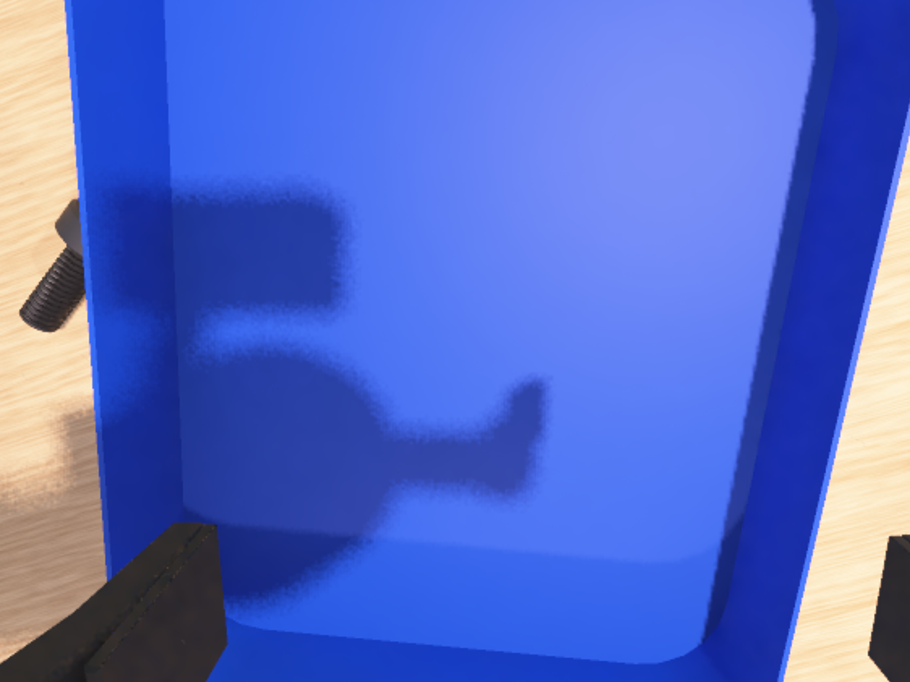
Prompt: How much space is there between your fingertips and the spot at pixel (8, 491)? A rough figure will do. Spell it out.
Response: thirty-two centimetres

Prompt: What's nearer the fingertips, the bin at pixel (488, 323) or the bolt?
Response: the bin

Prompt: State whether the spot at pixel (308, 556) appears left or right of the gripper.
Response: left

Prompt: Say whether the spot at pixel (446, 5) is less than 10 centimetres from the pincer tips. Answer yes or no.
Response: no

